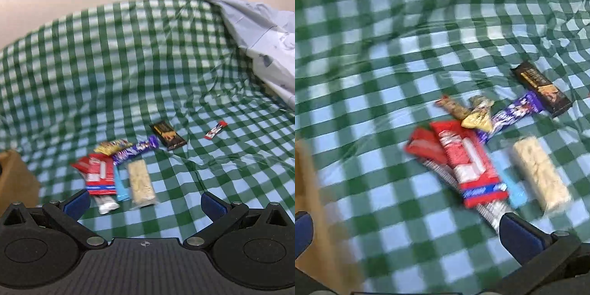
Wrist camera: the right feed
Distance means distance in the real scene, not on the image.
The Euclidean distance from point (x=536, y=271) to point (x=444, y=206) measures 11 in.
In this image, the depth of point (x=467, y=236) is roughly 13 in.
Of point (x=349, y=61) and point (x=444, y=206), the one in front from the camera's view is point (x=444, y=206).
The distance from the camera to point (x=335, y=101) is 17 in.
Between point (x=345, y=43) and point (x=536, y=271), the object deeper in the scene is point (x=345, y=43).
